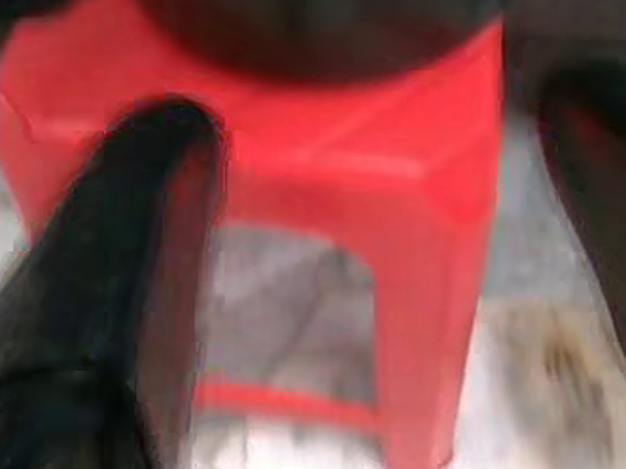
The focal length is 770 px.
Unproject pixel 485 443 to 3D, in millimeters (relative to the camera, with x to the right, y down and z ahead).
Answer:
(159, 192, 742)

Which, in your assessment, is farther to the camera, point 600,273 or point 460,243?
point 460,243

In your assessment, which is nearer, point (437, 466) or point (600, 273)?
point (600, 273)

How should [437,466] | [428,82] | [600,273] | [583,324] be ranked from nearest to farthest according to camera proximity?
[600,273] < [428,82] < [437,466] < [583,324]

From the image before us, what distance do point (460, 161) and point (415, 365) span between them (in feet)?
0.665

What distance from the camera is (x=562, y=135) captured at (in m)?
0.095

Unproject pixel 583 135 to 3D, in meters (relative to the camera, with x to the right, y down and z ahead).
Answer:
(0.031, -0.011, 0.088)

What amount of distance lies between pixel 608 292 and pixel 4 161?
39.1 cm

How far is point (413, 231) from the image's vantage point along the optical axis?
0.406m

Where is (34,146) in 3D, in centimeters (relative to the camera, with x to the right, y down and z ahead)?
(-14.6, -4.6, 39.5)

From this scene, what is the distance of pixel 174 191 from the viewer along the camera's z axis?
0.072 meters

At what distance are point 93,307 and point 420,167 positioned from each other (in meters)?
0.322

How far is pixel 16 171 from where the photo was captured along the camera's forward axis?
0.419m

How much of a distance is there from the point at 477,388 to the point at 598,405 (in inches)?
4.47

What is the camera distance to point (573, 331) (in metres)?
0.790

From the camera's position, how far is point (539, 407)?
0.756 m

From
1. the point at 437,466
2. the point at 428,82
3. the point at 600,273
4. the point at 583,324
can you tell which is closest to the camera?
the point at 600,273

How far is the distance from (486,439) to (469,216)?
0.410 meters

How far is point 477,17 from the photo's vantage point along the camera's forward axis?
36.4cm

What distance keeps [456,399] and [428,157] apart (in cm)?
27.3

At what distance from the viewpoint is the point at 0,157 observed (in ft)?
1.374

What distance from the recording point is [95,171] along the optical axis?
0.237 feet

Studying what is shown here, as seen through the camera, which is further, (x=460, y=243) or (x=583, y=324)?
(x=583, y=324)
